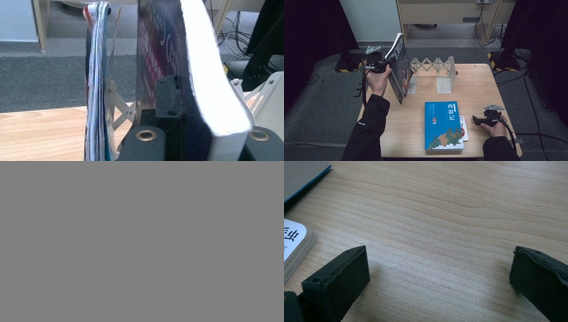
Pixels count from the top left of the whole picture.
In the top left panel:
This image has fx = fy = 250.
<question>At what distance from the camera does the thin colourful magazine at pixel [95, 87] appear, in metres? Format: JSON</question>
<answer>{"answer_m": 0.152}</answer>
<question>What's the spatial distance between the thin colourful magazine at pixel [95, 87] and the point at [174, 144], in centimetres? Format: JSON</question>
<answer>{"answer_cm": 8.4}</answer>
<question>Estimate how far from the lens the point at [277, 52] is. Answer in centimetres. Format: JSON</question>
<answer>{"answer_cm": 153.9}</answer>
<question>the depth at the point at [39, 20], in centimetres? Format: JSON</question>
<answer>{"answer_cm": 146.1}</answer>
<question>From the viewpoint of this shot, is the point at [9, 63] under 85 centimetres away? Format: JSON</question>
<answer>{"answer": false}</answer>
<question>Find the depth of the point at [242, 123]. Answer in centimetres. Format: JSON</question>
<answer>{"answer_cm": 6.0}</answer>
